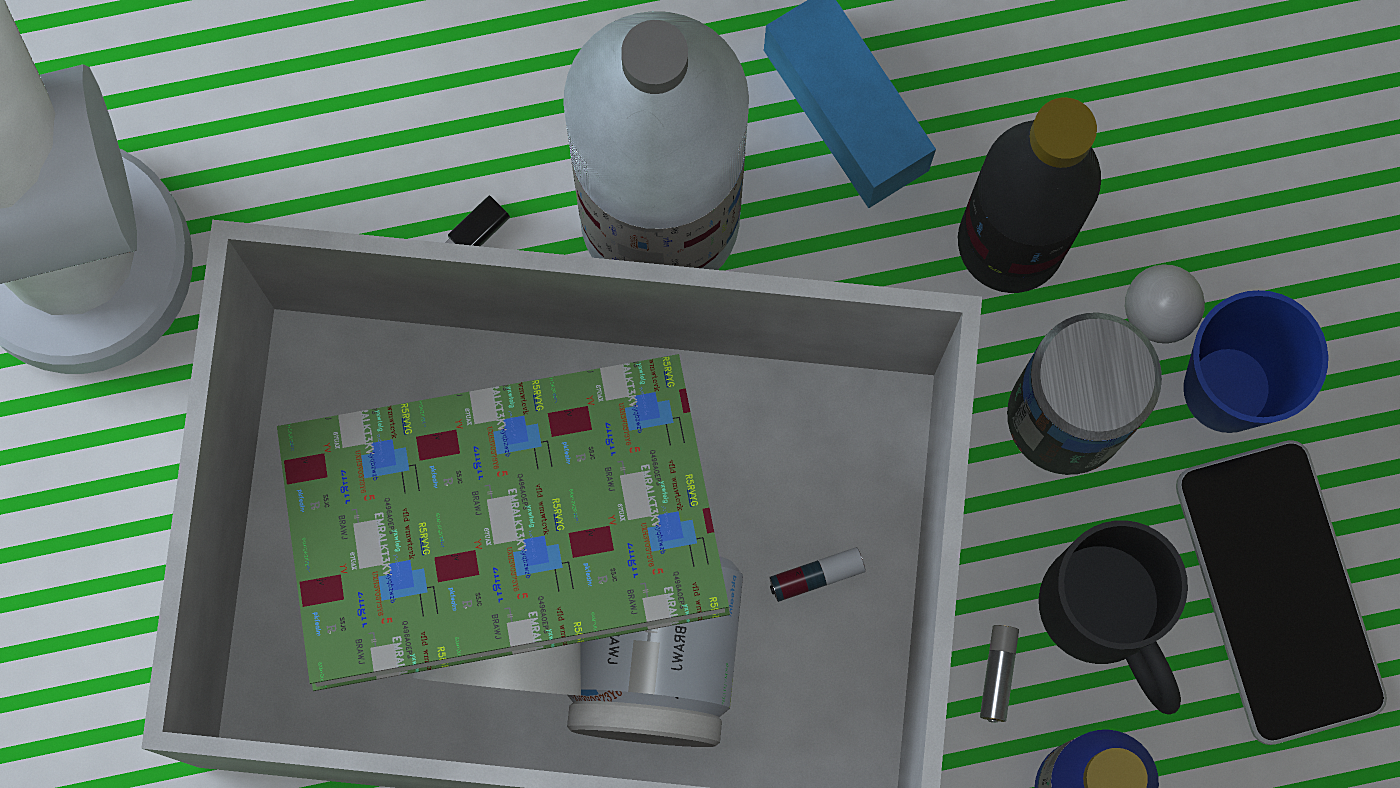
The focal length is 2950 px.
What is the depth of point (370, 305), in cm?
157.8
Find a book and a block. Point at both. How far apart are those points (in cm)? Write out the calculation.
Book: pixel (499, 522), depth ~ 145.1 cm
Block: pixel (848, 99), depth ~ 159.3 cm
Difference in the image plane ~ 28.5 cm
Depth difference = 159.3 - 145.1 = 14.2 cm
Distance = sqrt(difference in the image plane**2 + depth difference**2) = sqrt(28.5**2 + 14.2**2) = 31.8 cm
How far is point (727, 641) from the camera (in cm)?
152.1
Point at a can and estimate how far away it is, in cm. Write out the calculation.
Position in the image: (1084, 393)
Edge pixels: (1032, 356), (1134, 432)
Span in pixels = sqrt((1134 - 1032)**2 + (432 - 356)**2) = 127 px
Actual span ~ 6.4 cm
Depth = focal length * actual span / span in pixels = 2950 * 6.4 / 127 = 148.7 cm
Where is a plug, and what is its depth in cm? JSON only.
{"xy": [479, 224], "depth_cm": 161.7}
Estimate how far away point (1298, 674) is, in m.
1.58
